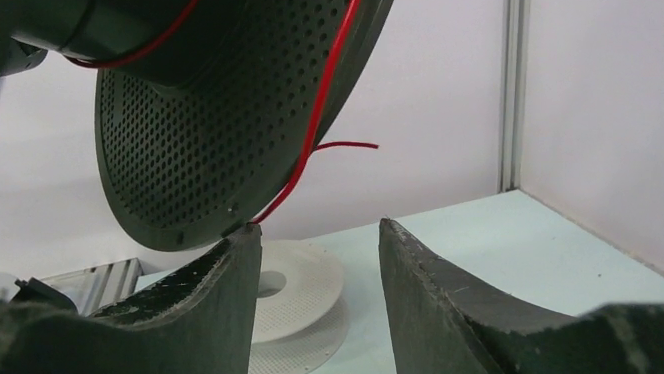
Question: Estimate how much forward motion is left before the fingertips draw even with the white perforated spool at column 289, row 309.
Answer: 11 cm

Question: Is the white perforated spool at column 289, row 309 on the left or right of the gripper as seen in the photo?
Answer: Left

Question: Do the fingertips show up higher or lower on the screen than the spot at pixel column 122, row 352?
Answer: Higher

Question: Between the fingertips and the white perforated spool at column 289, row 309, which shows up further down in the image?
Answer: The white perforated spool at column 289, row 309

